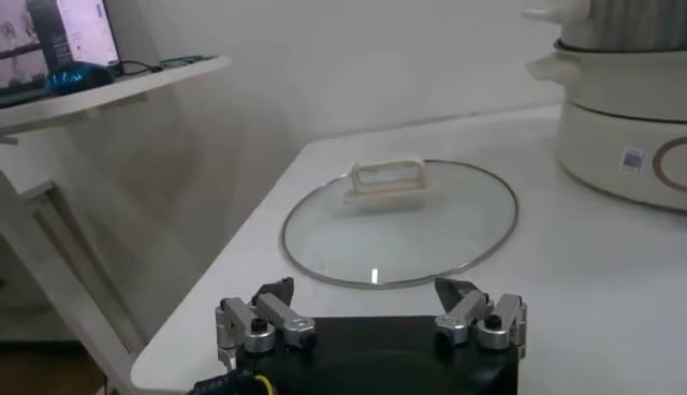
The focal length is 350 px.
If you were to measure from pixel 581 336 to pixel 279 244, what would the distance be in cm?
31.0

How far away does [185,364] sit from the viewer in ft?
0.95

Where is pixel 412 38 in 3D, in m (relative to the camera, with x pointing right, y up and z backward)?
(0.125, 0.308, -0.666)

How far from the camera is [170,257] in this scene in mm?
1048

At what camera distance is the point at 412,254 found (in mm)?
353

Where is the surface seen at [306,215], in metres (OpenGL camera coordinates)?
(-0.054, -0.019, -0.475)

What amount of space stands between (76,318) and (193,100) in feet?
1.95

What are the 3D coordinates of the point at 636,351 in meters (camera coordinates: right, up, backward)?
(0.187, -0.097, -0.225)

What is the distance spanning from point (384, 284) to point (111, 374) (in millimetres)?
973

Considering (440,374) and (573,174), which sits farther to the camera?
(573,174)

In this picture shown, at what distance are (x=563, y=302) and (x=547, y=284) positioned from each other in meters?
0.02

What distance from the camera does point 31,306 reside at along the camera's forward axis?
1.30m

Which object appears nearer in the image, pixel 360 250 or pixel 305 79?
pixel 360 250

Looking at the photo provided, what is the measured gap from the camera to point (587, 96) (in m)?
0.36

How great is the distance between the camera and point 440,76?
0.69 m

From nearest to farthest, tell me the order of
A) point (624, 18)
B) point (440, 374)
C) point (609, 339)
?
point (440, 374) → point (609, 339) → point (624, 18)

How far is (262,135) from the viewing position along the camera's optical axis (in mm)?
812

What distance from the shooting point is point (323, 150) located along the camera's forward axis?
2.332ft

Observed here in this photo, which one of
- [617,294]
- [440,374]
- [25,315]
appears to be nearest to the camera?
[440,374]

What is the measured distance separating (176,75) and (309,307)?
1.300ft

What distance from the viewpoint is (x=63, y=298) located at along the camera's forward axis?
2.689 ft

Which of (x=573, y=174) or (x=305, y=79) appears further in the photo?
(x=305, y=79)

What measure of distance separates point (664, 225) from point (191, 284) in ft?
3.67
